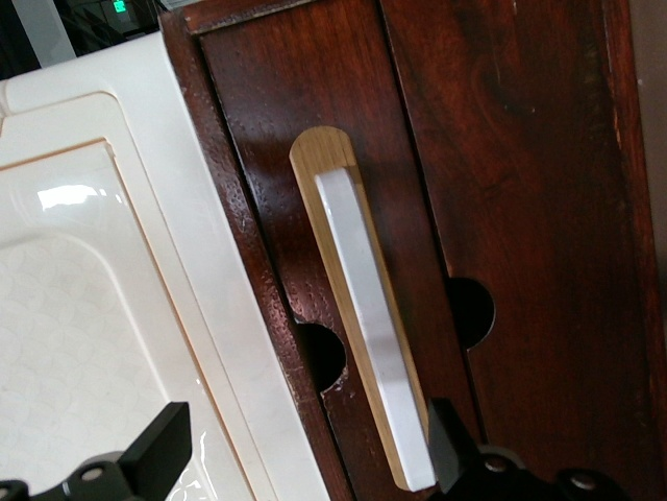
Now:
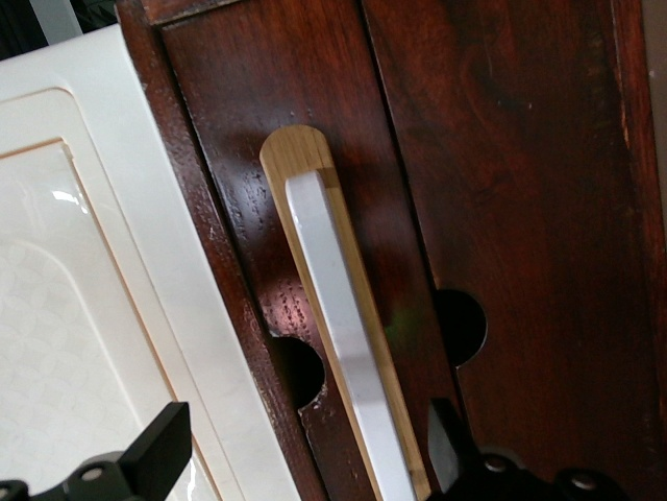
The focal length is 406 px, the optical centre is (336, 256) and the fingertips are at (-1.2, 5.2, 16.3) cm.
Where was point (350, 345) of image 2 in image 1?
[376, 327]
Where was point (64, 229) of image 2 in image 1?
[104, 222]
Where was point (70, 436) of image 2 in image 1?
[104, 421]
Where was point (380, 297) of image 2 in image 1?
[398, 286]
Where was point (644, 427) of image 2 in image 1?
[636, 403]
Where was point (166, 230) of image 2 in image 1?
[200, 223]
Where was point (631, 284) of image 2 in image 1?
[623, 272]
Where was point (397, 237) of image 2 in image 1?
[414, 230]
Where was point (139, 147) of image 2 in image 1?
[177, 146]
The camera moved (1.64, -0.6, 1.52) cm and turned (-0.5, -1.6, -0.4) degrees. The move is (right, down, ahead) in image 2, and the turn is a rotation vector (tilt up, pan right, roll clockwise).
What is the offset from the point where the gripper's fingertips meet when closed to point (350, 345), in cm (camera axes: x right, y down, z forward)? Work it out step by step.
Same point in image 1: (376, 327)
Lens distortion: small
Without the rotation = (376, 327) rotated by (0.5, 1.6, 0.4) degrees = (387, 324)
Parallax in x = 387 - 350 = 37 px
Pixels from centre = 387 - 336 = 51 px
Depth = (focal length * move right - pixels from centre * move ahead) / parallax = (406 * 1.64 - 51 * 1.52) / 37 = (665.84 - 77.52) / 37 = 588.32 / 37 = 15.9 cm
Right of the camera = (x - centre x) * depth / focal length = (350 - 336) * 15.9 / 406 = 0.5 cm
Down from the camera = (y - centre y) * depth / focal length = (345 - 256) * 15.9 / 406 = 3.5 cm
Offset = (right, down, depth) - fingertips = (0.5, 3.5, 15.9) - (-1.2, 5.2, 16.3) = (1.7, -1.7, -0.4) cm
Is that point where the fingertips would close? maybe
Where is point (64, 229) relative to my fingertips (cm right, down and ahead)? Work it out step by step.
Same point in image 1: (104, 222)
Lens distortion: small
Without the rotation = (104, 222) rotated by (0.5, 1.6, 0.4) degrees = (119, 217)
Parallax in x = 119 - 64 = 55 px
Pixels from centre = 119 - 336 = -217 px
Depth = (focal length * move right - pixels from centre * move ahead) / parallax = (406 * 1.64 - (-217) * 1.52) / 55 = (665.84 - (-329.84)) / 55 = 995.68 / 55 = 18.1 cm
Right of the camera ~ -12.3 cm
Down from the camera ~ -1.2 cm
Offset = (right, down, depth) - fingertips = (-12.3, -1.2, 18.1) - (-1.2, 5.2, 16.3) = (-11.1, -6.4, 1.8) cm
Is that point where the fingertips would close? no
